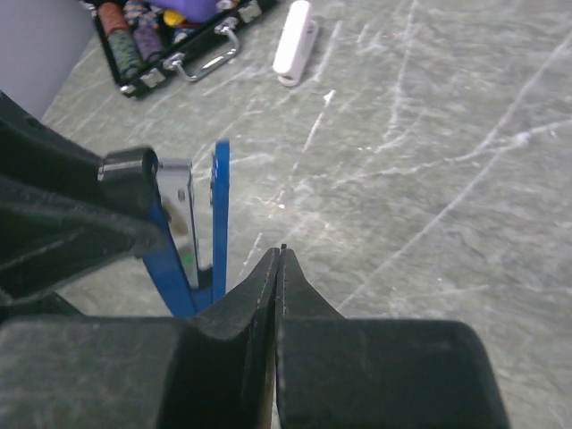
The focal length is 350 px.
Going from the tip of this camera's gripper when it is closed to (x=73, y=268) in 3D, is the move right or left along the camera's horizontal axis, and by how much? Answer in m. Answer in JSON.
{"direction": "left", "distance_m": 0.106}

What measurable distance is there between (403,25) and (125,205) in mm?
450

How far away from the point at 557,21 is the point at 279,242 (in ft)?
1.376

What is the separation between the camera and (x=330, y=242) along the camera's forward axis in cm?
41.6

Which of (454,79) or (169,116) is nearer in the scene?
(454,79)

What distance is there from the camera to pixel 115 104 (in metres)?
0.591

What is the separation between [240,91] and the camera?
20.41 inches

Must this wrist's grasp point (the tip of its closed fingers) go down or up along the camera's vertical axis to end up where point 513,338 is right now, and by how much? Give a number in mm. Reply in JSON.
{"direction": "down", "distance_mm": 103}

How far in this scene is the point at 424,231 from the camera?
388 millimetres

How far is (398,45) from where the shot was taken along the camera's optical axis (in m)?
0.463

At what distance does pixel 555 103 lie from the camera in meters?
0.384

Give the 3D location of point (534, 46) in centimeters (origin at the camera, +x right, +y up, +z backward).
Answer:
(28.4, 19.5, -40.8)

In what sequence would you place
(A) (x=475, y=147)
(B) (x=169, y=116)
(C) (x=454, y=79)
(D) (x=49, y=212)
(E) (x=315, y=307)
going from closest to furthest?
(E) (x=315, y=307) → (D) (x=49, y=212) → (A) (x=475, y=147) → (C) (x=454, y=79) → (B) (x=169, y=116)

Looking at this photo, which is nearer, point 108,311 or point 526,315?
point 526,315

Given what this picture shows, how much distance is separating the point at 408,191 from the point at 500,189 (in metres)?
0.094

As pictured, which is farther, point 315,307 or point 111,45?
point 111,45

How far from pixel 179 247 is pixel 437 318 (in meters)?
0.281

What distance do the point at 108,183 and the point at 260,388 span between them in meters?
0.142

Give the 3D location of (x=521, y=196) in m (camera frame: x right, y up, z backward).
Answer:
(0.242, 0.018, -0.368)

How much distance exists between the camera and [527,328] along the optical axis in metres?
0.335

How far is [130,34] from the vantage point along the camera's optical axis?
1.893 ft

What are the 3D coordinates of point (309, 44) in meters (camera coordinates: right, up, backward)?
(0.024, 0.236, -0.491)

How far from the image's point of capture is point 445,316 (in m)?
0.358

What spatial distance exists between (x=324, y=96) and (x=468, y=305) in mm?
310

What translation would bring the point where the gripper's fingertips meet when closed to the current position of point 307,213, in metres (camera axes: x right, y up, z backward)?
(0.024, 0.018, -0.285)

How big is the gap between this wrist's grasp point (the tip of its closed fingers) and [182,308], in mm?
114

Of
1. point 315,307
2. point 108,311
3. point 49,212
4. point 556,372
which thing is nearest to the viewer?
point 315,307
